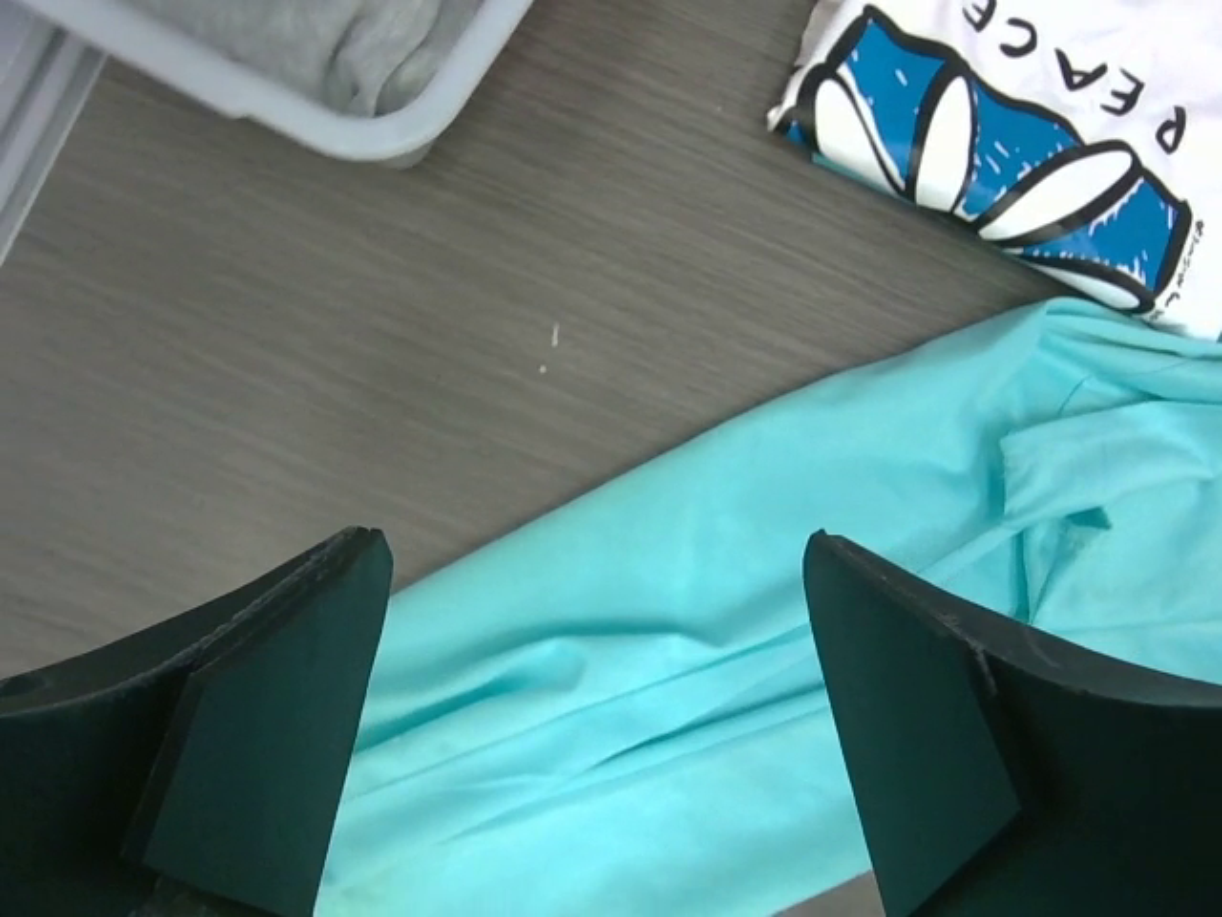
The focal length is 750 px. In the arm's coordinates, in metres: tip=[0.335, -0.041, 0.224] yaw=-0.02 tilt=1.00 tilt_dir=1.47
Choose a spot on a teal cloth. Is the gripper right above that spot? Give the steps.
Teal cloth: pixel (600, 736)
Where the gripper would land: (544, 550)
Gap right in the image: about 0.028 m
Gap up in the image: about -0.086 m
Image right, in the arm's axes = (cos(yaw), sin(yaw)) = (cos(-0.02), sin(-0.02)) = (1.000, -0.020)
Image up, in the arm's axes = (-sin(yaw), cos(yaw)) = (0.020, 1.000)
Move = gap right * image right + gap up * image up = 0.028 * (1.000, -0.020) + (-0.086) * (0.020, 1.000) = (0.026, -0.087) m
Target = tip + move = (0.335, -0.041) + (0.026, -0.087) = (0.361, -0.128) m
Distance to move = sqrt(0.026^2 + (-0.087)^2) = 0.091 m
Lined up (within 0.02 m)? 0.091 >= 0.02, so no
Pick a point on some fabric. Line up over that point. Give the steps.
Fabric: pixel (1051, 123)
Where the gripper would land: (544, 550)
Gap right in the image: about 0.240 m
Gap up in the image: about 0.206 m
Image right, in the arm's axes = (cos(yaw), sin(yaw)) = (cos(-0.02), sin(-0.02)) = (1.000, -0.020)
Image up, in the arm's axes = (-sin(yaw), cos(yaw)) = (0.020, 1.000)
Move = gap right * image right + gap up * image up = 0.240 * (1.000, -0.020) + 0.206 * (0.020, 1.000) = (0.244, 0.201) m
Target = tip + move = (0.335, -0.041) + (0.244, 0.201) = (0.579, 0.160) m
Distance to move = sqrt(0.244^2 + 0.201^2) = 0.316 m
Lined up before moving (within 0.02 m)? 0.316 >= 0.02, so no
